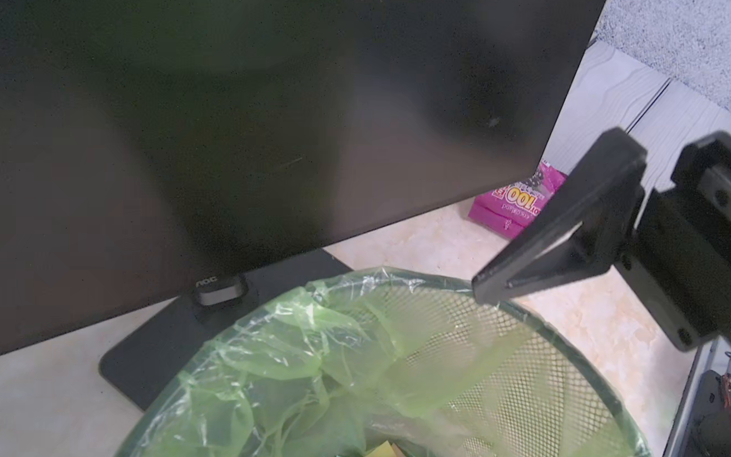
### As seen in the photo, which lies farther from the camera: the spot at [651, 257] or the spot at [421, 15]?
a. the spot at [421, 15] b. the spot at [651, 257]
a. the spot at [421, 15]

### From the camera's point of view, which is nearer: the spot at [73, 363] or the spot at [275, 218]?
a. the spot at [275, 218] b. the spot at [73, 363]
a. the spot at [275, 218]

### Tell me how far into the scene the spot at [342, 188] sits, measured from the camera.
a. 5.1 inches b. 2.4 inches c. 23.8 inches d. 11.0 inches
d. 11.0 inches

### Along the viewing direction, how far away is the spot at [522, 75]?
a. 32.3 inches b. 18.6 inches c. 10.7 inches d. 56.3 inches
c. 10.7 inches

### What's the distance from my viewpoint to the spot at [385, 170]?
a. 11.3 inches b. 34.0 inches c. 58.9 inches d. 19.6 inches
a. 11.3 inches

